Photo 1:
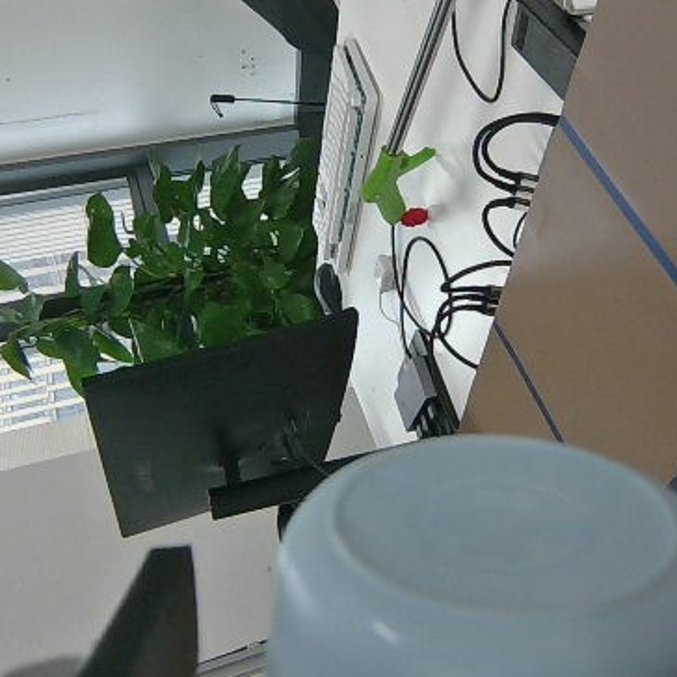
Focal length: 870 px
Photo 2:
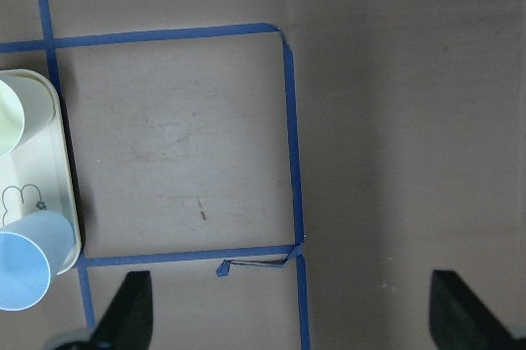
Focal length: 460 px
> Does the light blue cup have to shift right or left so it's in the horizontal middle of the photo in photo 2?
right
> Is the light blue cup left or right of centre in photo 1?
right
